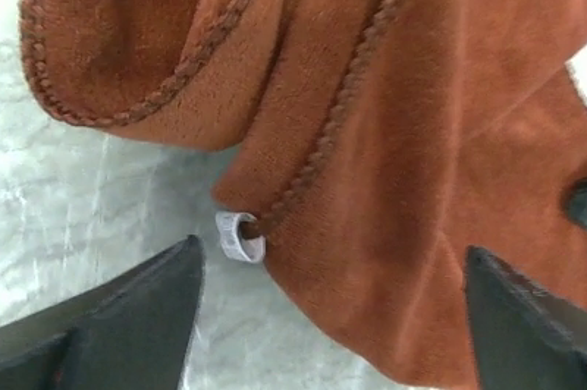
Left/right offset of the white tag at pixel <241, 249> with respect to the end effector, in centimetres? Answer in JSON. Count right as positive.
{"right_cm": -3.0}
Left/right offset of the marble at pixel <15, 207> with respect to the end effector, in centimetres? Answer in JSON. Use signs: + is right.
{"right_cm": -9.4}
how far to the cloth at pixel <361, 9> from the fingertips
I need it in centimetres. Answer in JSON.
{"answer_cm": 6.8}
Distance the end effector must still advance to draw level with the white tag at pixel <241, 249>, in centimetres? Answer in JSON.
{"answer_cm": 1.8}
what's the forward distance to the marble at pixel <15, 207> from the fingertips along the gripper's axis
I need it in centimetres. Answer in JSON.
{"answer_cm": 1.9}
